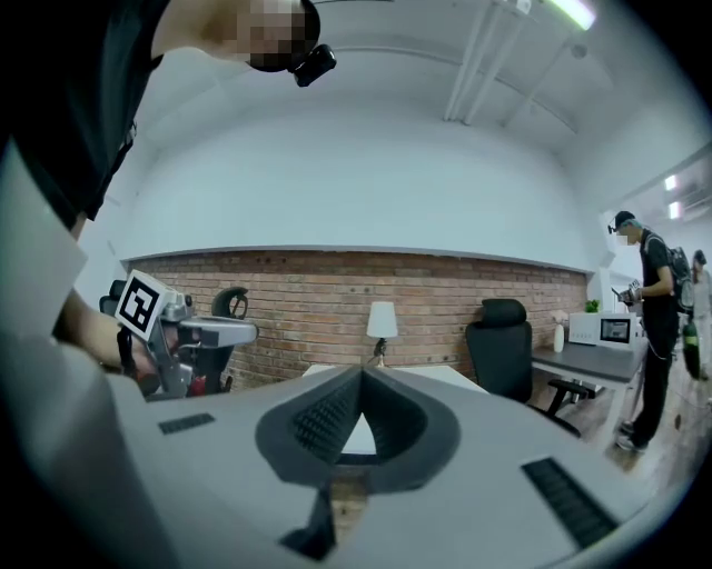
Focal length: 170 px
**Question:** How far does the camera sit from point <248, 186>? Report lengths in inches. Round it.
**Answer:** 38 inches

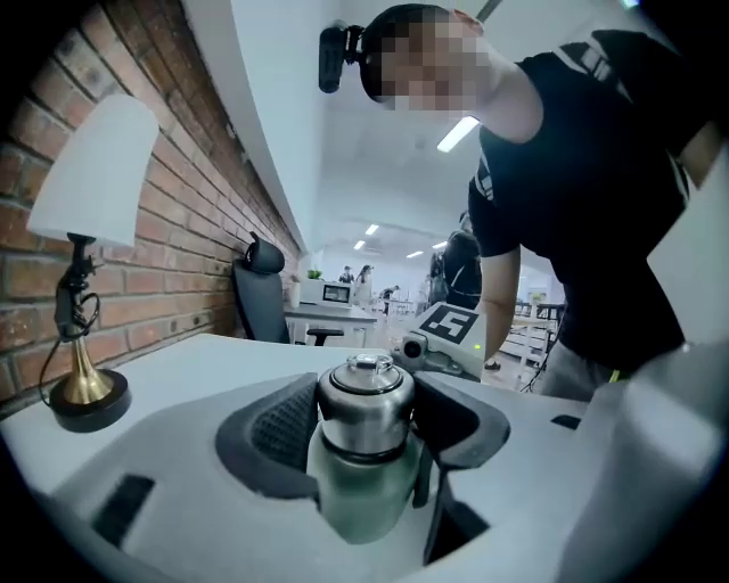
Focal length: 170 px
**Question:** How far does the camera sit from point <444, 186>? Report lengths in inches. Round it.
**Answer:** 111 inches

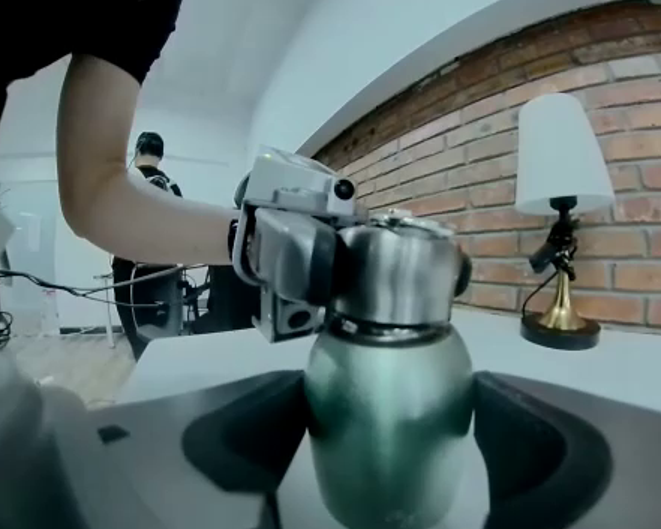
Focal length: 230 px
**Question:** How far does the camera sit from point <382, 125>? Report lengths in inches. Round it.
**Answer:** 30 inches

